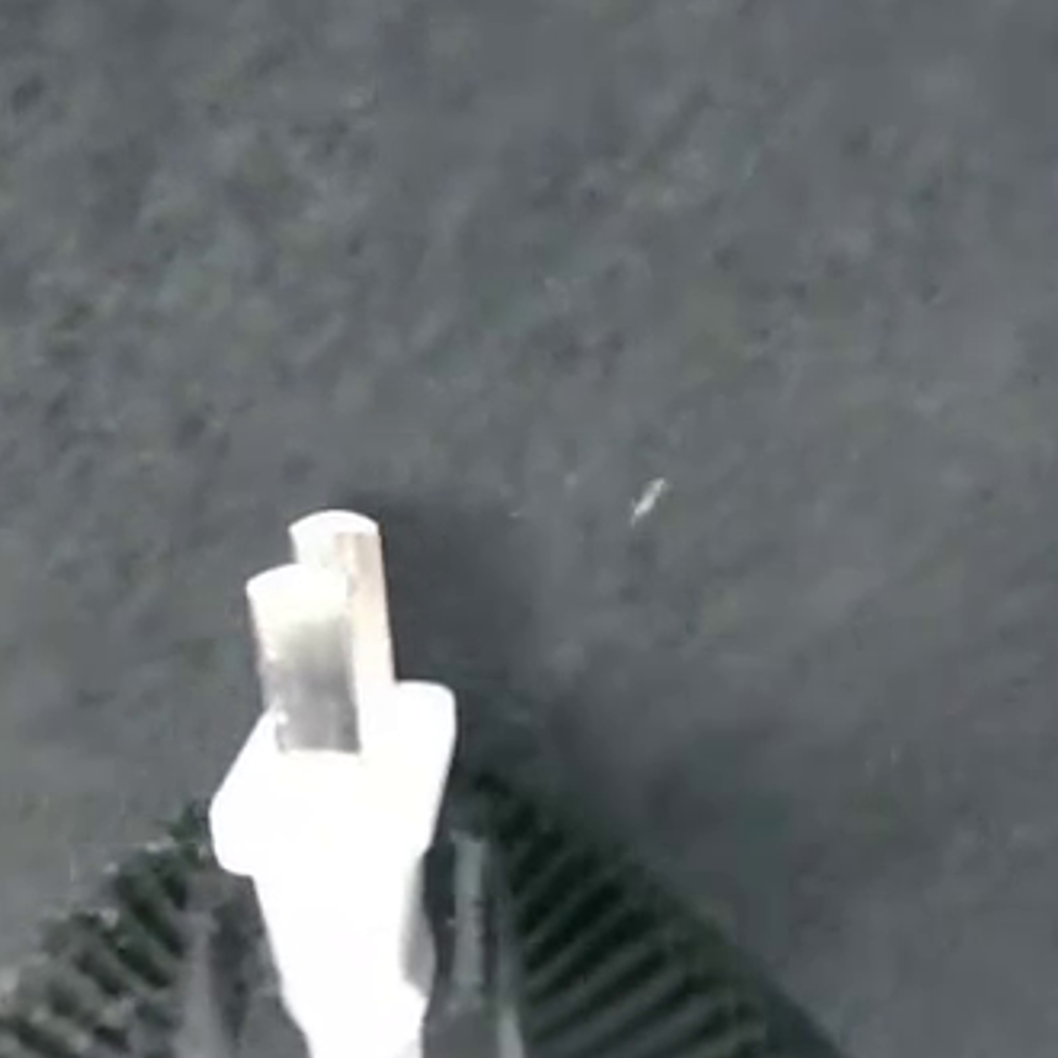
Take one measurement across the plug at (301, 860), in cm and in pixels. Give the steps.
True size: about 1.5 cm
Edge pixels: (219, 854), (421, 869)
Size in the image = sqrt((421 - 219)^2 + (869 - 854)^2) = 203 px
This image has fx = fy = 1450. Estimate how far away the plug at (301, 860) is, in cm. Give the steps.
Depth = focal length * true size / size in the image = 1450 * 1.5 / 203 = 10.7 cm
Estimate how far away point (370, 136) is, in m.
0.10
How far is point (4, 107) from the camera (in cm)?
10.1
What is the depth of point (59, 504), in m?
0.11
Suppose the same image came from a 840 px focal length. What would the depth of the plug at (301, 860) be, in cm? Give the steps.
Depth = focal length * true size / size in the image = 840 * 1.5 / 203 = 6.2 cm
